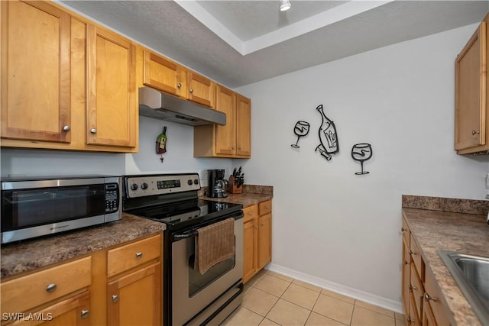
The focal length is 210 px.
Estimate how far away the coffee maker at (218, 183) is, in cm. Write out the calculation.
Endpoints: (217, 169), (217, 198)
Real size ≈ 33.9 cm
Size in the image = 198 - 169 = 29 px
Distance from the camera = focal length · real size / size in the image = 210 · 33.9 / 29 = 245.5 cm
